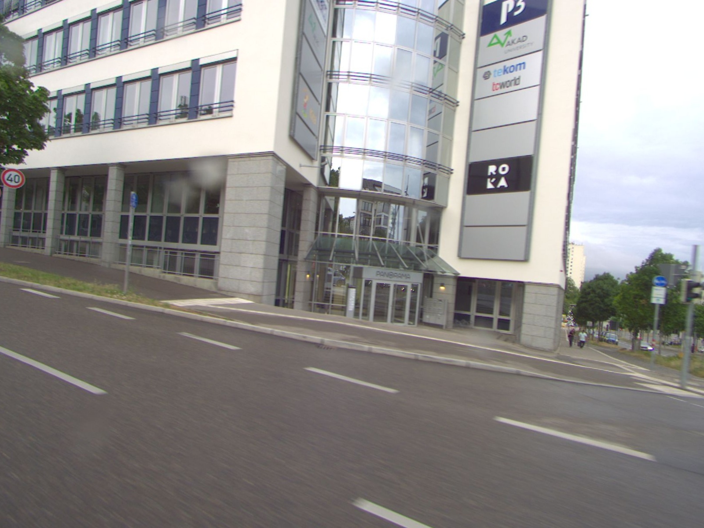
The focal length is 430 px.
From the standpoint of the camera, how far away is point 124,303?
10744 mm

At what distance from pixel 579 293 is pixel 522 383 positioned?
78.4 metres

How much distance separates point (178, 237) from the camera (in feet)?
67.2

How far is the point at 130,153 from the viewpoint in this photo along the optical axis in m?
19.2

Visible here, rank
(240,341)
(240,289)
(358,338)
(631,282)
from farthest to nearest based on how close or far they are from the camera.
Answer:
1. (631,282)
2. (240,289)
3. (358,338)
4. (240,341)

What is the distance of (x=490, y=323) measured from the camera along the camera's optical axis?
24.2 metres

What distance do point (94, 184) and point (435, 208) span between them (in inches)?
747

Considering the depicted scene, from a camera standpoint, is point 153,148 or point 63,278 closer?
point 63,278

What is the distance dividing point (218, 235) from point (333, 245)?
18.2 ft

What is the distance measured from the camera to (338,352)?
29.6 feet

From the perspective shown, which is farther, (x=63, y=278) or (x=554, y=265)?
(x=554, y=265)

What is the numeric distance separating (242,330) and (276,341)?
3.81 ft

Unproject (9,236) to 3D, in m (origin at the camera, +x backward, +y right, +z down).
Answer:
(-24.50, -19.61, -1.54)

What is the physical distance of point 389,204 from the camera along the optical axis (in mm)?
22687

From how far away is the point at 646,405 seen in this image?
26.6ft

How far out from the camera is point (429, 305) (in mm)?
23056

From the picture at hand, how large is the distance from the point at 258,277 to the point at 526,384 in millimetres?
9773

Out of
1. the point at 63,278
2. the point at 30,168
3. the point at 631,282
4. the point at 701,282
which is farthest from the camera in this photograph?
the point at 631,282

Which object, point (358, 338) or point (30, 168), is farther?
point (30, 168)

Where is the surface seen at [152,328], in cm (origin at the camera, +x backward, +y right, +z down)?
(-843, -391, 121)

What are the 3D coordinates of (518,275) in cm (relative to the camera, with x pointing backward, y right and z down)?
(-2058, 782, 55)

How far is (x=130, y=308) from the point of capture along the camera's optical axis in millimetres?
10519

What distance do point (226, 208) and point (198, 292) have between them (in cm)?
321
